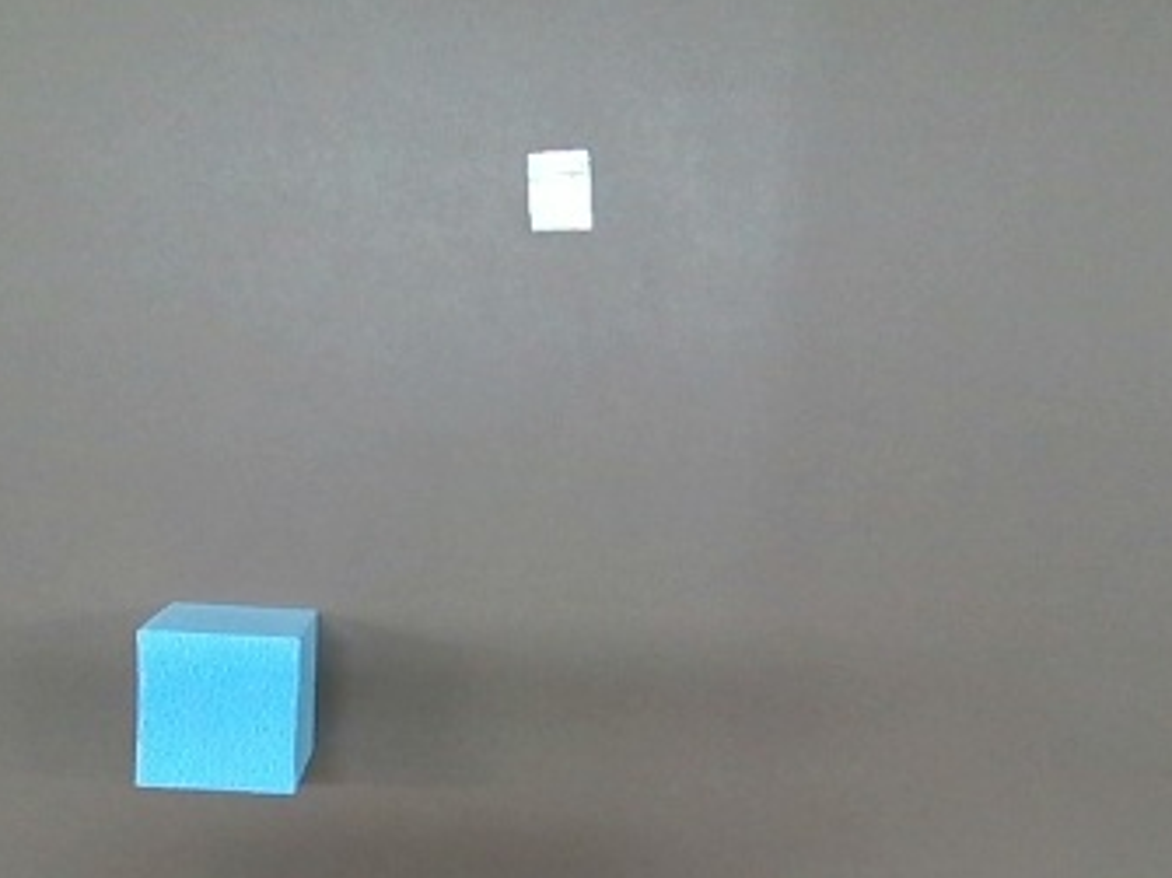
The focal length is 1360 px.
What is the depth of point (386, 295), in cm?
53.4
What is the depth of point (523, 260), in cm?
53.3
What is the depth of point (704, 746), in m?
0.570
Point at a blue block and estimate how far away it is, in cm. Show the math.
Location: (225, 673)
Endpoints: (139, 695), (314, 701)
Span in pixels = √((314 − 139)² + (701 − 695)²) = 175 px
True span ≈ 6.4 cm
Depth = focal length × true span ÷ span in pixels = 1360 × 6.4 ÷ 175 = 49.7 cm
